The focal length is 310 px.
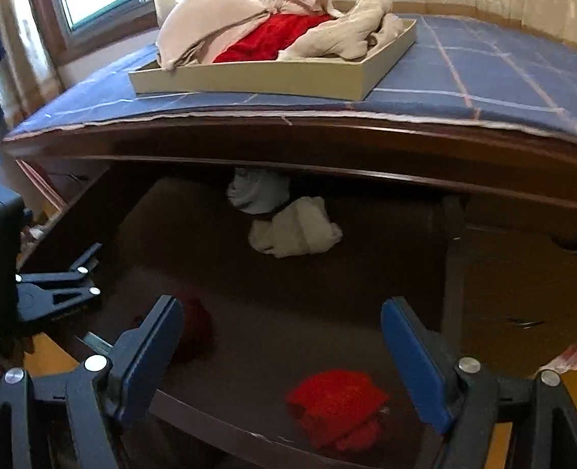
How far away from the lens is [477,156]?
0.19 m

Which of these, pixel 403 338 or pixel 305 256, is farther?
pixel 305 256

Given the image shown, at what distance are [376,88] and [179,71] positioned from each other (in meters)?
0.21

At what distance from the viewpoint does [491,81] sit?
0.23 m

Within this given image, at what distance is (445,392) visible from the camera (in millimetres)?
66

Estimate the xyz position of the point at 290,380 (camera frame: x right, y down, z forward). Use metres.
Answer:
(0.002, 0.120, 0.238)

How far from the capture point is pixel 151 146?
305mm

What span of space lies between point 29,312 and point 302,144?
24.8cm

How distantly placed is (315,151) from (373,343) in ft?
0.55

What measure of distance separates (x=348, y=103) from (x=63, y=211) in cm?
34.8

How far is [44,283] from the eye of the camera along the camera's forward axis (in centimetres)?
19.7

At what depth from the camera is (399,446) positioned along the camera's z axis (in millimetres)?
179

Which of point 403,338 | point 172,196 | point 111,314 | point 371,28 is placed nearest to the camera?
point 403,338

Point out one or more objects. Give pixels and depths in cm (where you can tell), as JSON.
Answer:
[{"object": "bright red underwear", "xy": [336, 405], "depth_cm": 19.7}, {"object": "open drawer", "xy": [277, 441]}]

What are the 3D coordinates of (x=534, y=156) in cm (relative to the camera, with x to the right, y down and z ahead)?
(17.3, -5.1, 16.4)

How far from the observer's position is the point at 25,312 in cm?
16.3

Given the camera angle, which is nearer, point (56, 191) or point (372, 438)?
point (372, 438)

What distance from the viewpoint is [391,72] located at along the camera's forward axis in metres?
0.25
